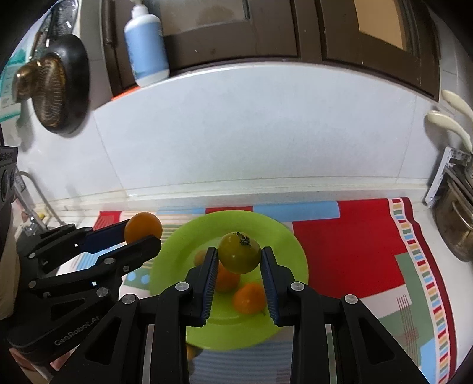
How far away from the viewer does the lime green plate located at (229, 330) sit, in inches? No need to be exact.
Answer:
7in.
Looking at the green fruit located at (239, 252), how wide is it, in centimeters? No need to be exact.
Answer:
3cm.
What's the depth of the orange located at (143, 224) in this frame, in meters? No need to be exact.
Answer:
0.14m.
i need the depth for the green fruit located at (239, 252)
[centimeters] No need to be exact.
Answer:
11cm.
